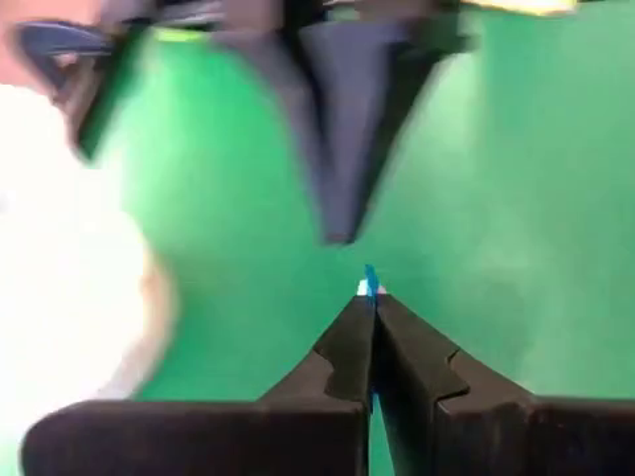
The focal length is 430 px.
closer to camera (the point at (4,255) vs the point at (426,101)): The point at (4,255).
distance from camera to the point at (139,159): 321 mm.
the point at (430,372) observed depth: 65 mm.
